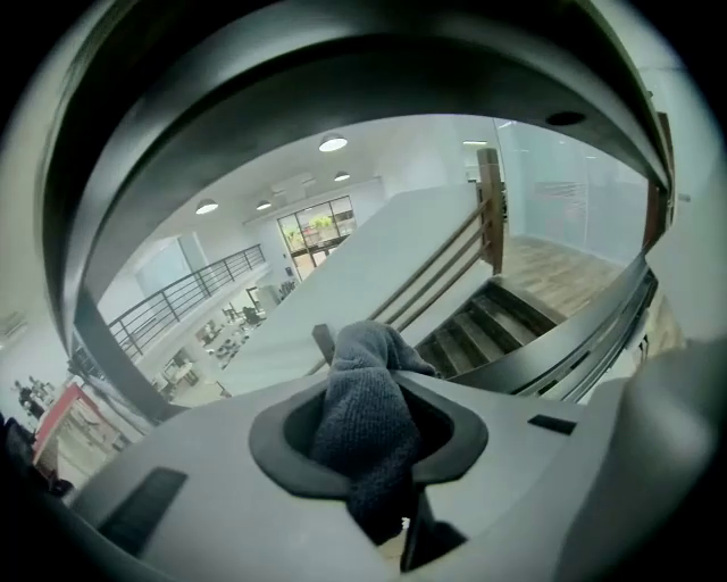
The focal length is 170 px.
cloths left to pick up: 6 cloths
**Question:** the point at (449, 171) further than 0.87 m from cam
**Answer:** yep

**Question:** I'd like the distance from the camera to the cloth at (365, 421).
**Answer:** about 0.07 m

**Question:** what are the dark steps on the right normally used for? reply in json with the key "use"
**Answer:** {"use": "walking up or down between floors"}

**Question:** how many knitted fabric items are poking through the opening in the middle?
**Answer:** there is one knitted fabric item there.

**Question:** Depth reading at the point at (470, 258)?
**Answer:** about 1.51 m

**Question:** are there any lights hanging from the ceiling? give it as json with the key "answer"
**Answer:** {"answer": "yes"}

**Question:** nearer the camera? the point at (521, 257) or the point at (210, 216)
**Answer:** the point at (521, 257)

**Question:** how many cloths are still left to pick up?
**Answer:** 6 cloths

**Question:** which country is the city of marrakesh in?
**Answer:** morocco

